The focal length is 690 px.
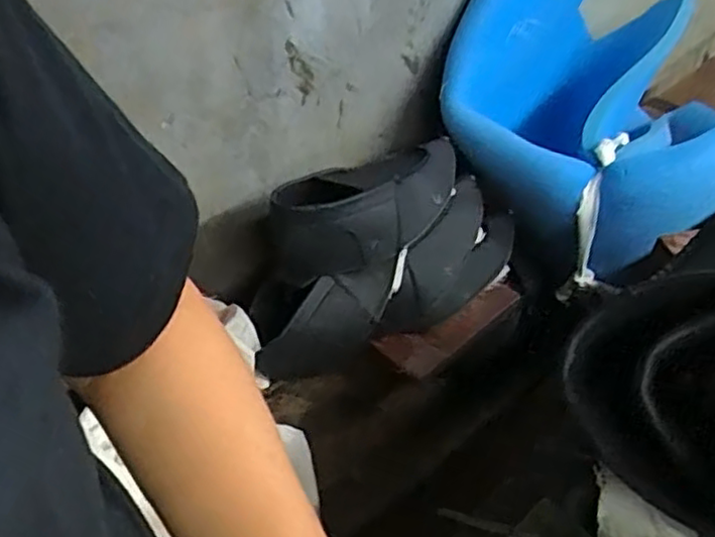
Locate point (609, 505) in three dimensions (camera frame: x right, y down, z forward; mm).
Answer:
(127, 119, 357)

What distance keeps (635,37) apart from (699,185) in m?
0.371

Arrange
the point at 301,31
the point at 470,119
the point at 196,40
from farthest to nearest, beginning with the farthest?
the point at 470,119 → the point at 301,31 → the point at 196,40

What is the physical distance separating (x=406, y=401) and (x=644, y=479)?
1.687ft

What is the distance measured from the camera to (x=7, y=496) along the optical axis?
0.167m

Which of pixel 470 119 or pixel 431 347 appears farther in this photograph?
pixel 470 119

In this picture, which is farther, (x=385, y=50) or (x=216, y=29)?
(x=385, y=50)

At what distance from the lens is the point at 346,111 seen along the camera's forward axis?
2.997 feet

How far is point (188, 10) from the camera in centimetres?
69.3

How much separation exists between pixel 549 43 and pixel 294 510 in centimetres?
92.0

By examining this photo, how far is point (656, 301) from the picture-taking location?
0.342m

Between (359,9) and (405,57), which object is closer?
(359,9)

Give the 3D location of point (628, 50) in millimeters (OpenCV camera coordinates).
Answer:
(412, -330, 1078)

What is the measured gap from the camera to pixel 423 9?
37.08 inches

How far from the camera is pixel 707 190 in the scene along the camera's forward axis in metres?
0.815

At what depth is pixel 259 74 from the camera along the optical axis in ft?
2.582

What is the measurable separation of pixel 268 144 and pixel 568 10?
52.2 cm

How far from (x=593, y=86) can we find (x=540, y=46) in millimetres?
126

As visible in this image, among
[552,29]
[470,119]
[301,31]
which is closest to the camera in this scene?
[301,31]

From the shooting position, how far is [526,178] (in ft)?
2.832

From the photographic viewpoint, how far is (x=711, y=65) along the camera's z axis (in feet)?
4.686

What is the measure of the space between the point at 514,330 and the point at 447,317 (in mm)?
130

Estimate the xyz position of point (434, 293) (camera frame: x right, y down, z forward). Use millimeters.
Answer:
(88, 29, 810)
